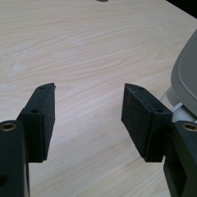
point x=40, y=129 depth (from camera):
3.1 inches.
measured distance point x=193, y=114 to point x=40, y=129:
5.3 inches.
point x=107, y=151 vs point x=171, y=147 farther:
Point x=107, y=151.
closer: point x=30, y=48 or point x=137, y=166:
Point x=137, y=166.
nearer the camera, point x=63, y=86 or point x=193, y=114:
Point x=193, y=114.
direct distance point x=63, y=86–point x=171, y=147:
8.2 inches.
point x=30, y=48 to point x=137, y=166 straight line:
9.9 inches.
